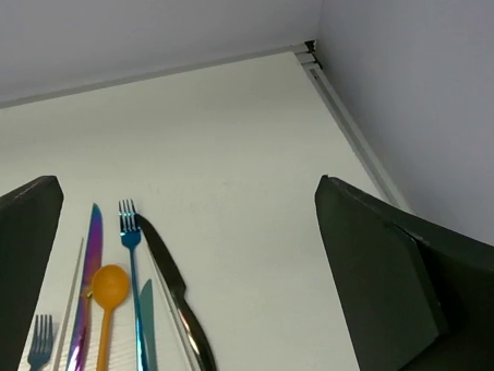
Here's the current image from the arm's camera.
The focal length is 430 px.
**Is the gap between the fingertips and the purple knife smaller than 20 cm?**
No

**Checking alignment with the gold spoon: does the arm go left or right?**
left

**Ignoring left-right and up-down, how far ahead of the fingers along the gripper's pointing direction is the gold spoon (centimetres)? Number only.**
9.7

